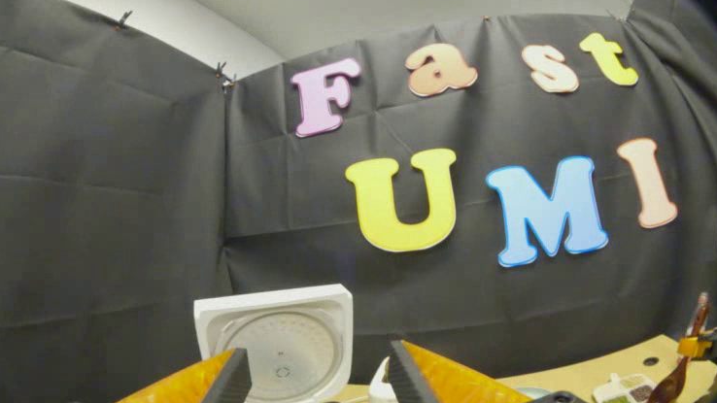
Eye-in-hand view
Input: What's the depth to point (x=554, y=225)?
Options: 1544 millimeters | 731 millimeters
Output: 731 millimeters
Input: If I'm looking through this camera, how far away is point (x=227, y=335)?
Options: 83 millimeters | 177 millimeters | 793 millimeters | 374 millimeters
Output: 374 millimeters
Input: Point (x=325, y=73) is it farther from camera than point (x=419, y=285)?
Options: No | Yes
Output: Yes
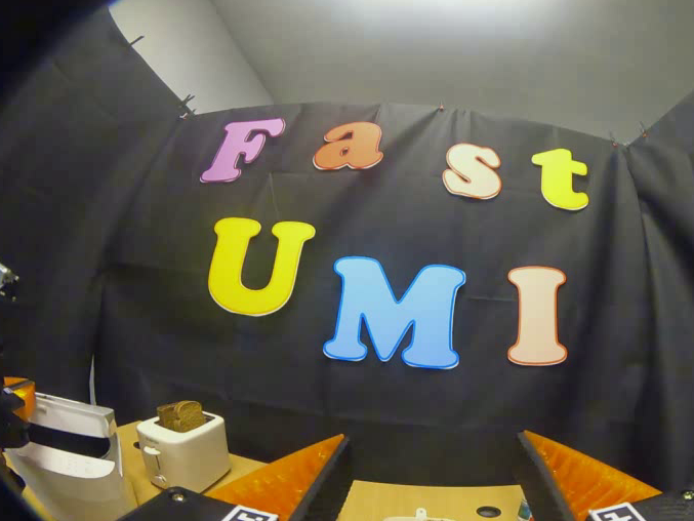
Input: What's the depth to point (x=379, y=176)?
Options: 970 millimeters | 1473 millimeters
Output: 970 millimeters
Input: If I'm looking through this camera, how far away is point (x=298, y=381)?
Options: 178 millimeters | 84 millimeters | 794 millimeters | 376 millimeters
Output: 794 millimeters
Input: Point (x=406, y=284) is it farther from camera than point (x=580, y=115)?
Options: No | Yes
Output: No
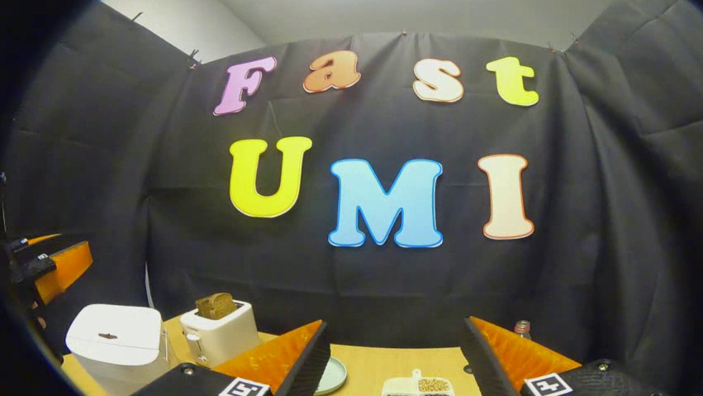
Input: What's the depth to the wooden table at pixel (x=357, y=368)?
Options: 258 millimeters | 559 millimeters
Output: 559 millimeters
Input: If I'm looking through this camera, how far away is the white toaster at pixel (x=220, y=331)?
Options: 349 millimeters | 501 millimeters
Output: 501 millimeters
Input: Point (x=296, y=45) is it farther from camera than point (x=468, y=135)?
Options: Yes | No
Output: Yes
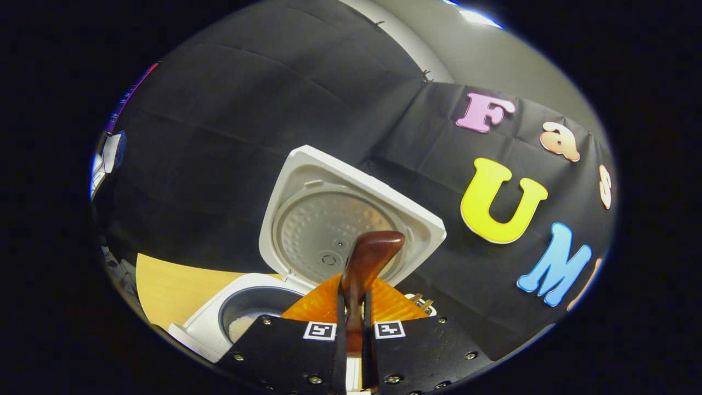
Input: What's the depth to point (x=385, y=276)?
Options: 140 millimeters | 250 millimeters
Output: 250 millimeters
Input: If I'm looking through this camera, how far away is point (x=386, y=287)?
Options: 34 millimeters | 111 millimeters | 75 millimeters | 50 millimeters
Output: 111 millimeters
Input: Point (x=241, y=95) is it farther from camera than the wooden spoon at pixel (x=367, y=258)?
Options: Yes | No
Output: Yes
